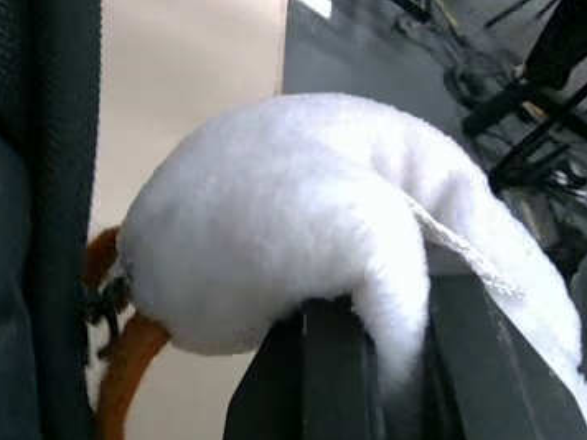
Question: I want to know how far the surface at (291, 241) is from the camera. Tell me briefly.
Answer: Estimated at 7.3 centimetres.

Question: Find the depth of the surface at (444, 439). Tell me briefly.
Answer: Estimated at 6.3 centimetres.

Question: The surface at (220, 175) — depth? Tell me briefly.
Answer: Around 8.2 centimetres.

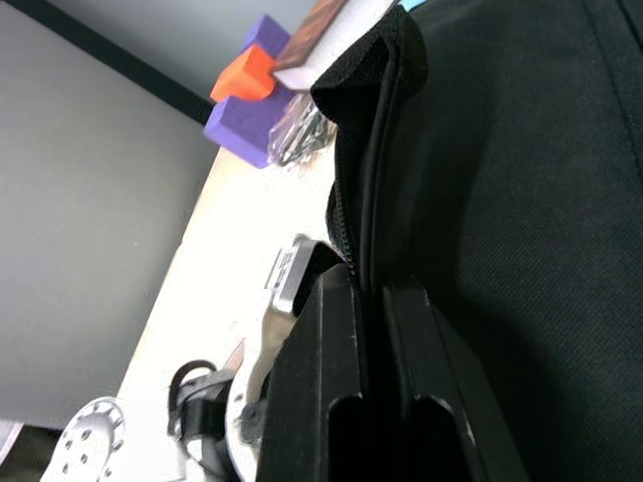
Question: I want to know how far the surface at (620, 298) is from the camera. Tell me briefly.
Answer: Estimated at 8.5 centimetres.

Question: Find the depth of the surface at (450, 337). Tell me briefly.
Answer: Estimated at 6.7 centimetres.

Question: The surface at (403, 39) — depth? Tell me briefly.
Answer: Around 9.3 centimetres.

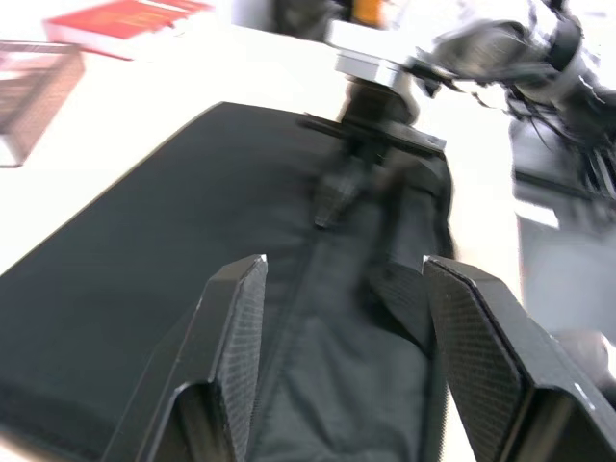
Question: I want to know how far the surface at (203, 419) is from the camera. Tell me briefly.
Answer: Estimated at 6.0 centimetres.

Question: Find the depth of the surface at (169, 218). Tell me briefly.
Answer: Estimated at 29.9 centimetres.

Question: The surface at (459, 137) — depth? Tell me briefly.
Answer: Around 49.6 centimetres.

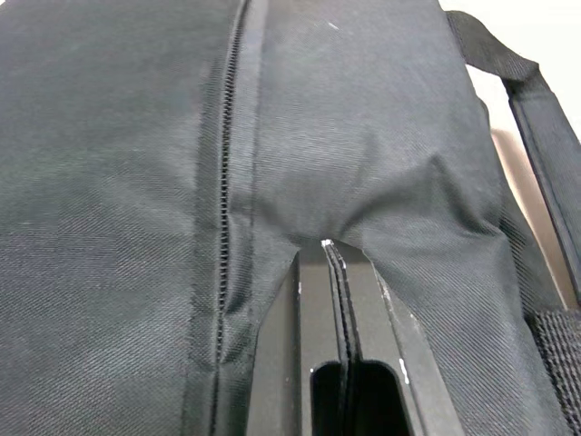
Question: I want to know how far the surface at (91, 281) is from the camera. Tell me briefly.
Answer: Estimated at 9.4 centimetres.

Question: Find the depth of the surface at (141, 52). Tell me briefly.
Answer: Estimated at 13.6 centimetres.

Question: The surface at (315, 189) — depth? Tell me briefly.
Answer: Around 10.4 centimetres.

